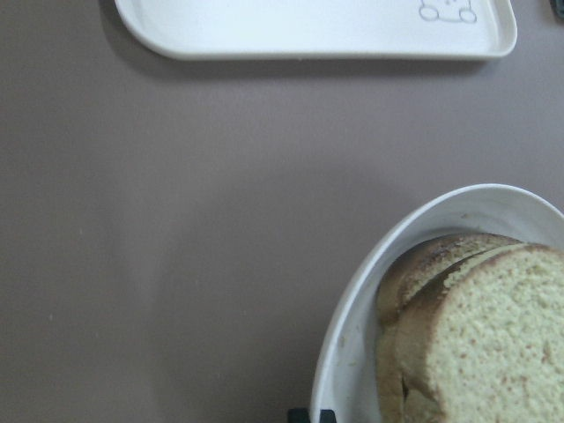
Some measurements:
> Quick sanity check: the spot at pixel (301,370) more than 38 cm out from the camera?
No
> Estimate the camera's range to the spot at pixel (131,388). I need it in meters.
0.191 m
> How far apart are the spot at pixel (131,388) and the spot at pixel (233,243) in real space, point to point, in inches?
3.3 in
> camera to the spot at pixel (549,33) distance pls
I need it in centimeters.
36.4 cm
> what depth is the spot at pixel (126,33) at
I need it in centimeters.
22.0 cm
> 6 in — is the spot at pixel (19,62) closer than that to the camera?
No
